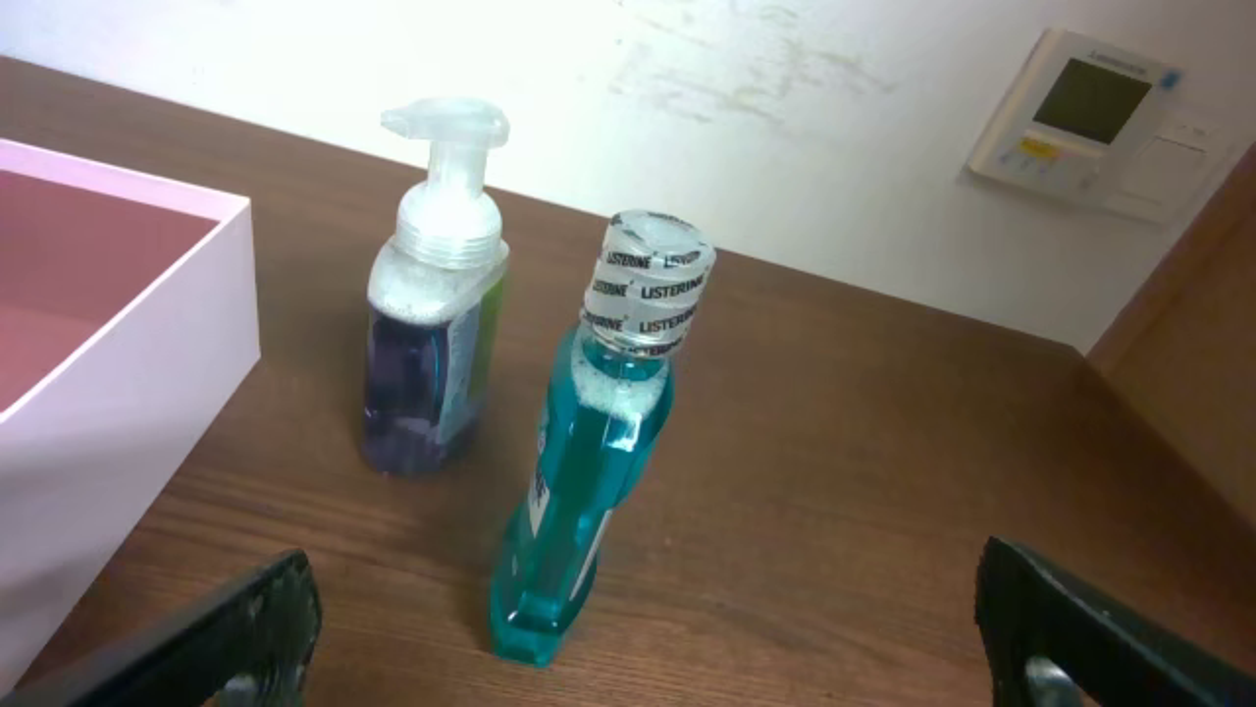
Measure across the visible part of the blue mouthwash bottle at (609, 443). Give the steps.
Actual span: about 3.6 cm
Opposite edges: (539, 423), (650, 455)
Apparent span = sqrt((650 - 539)^2 + (455 - 423)^2) = 116 px
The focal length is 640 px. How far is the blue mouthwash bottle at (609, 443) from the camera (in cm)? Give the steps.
Depth = focal length * actual span / apparent span = 640 * 3.6 / 116 = 19.9 cm
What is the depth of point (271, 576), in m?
0.084
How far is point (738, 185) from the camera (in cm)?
59.8
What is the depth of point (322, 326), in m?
0.377
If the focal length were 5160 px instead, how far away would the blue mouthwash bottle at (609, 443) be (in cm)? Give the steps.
Depth = focal length * actual span / apparent span = 5160 * 3.6 / 116 = 160.1 cm
